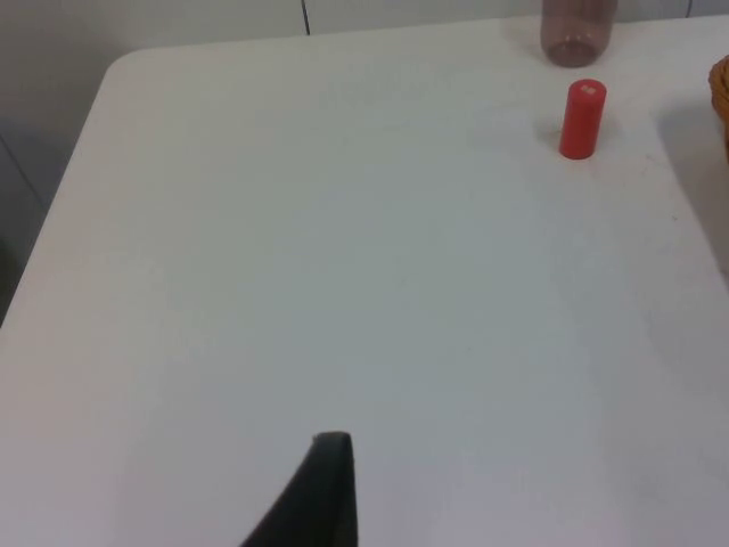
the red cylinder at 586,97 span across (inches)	1.1
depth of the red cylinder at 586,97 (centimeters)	55.9
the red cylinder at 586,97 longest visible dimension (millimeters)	66
